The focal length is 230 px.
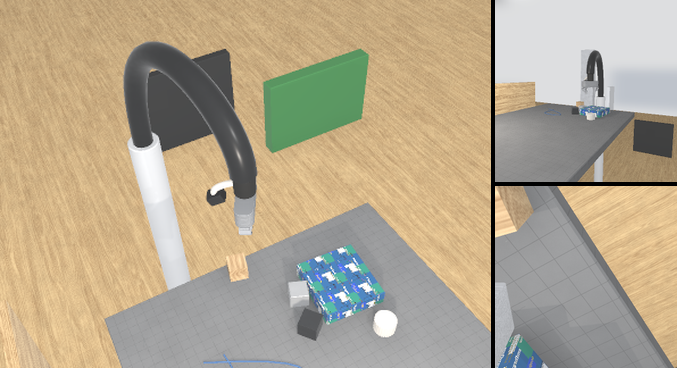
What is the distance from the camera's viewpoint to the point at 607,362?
248 mm

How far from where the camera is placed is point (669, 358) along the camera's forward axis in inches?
60.50

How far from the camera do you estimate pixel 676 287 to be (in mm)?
1238

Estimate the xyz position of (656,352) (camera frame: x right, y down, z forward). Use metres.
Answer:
(0.073, 0.077, 0.240)

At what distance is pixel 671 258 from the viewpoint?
45.07 inches

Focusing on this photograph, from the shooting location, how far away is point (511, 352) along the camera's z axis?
0.209 metres

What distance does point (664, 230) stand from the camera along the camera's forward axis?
41.93 inches

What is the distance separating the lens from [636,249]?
112.5 cm

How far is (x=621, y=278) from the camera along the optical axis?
3.994 ft

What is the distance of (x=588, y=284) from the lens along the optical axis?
7.77 inches
